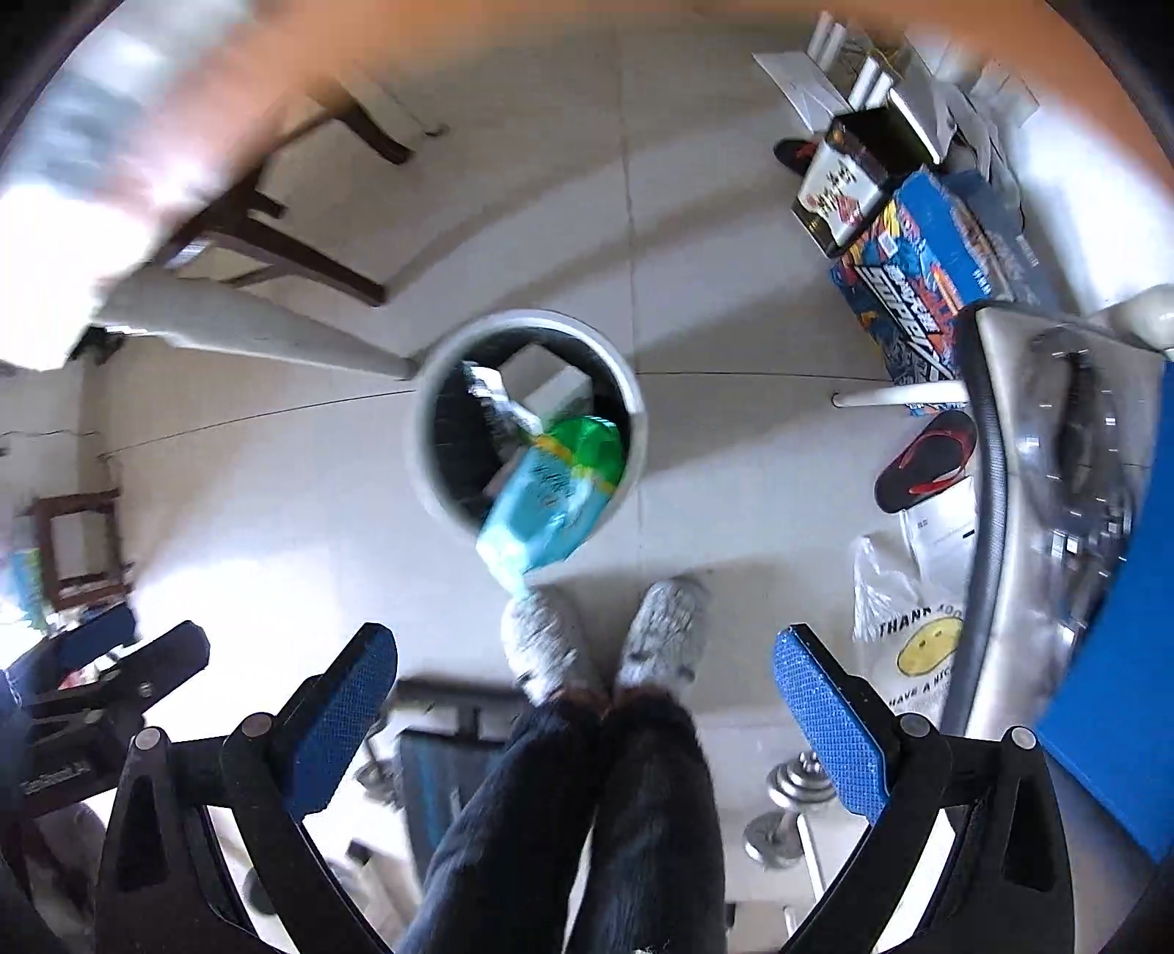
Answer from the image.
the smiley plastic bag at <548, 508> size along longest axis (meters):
0.187
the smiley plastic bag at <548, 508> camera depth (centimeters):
43.0
